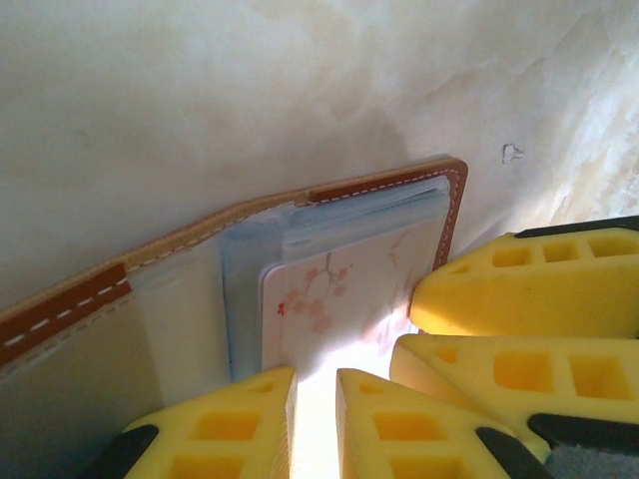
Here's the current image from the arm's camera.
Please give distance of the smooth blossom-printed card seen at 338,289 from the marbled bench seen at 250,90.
Roughly 0.047m.

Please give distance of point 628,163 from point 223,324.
Roughly 0.258m.

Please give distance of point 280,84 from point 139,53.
Roughly 0.025m.

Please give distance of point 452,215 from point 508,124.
Roughly 0.036m.

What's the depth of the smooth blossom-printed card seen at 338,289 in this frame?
Roughly 0.092m.

